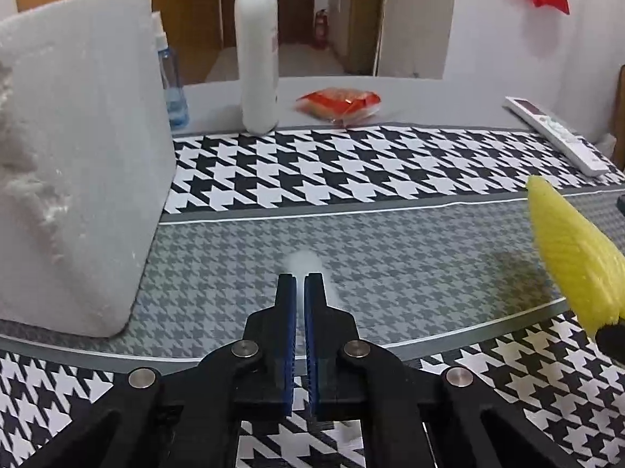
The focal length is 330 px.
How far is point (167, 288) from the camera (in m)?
0.180
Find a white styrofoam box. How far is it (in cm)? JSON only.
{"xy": [22, 164], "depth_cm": 8.3}
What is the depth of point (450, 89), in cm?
44.7
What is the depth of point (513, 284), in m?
0.178
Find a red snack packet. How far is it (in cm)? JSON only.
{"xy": [342, 105], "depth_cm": 32.6}
